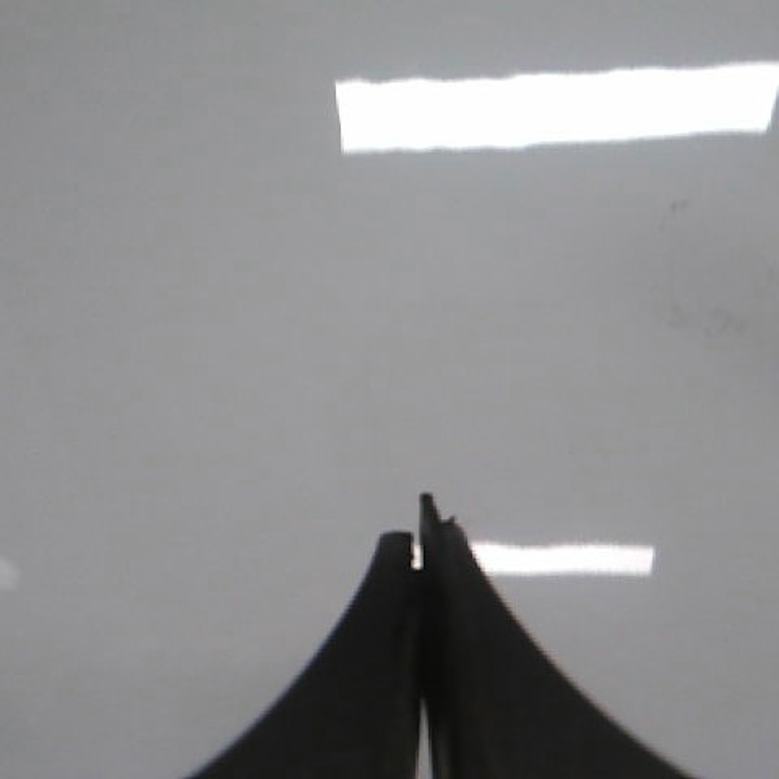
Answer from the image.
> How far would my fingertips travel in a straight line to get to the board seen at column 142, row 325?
30.3 cm.
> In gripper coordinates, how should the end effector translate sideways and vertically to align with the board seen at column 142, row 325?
Left: 13.4 cm, down: 4.3 cm.
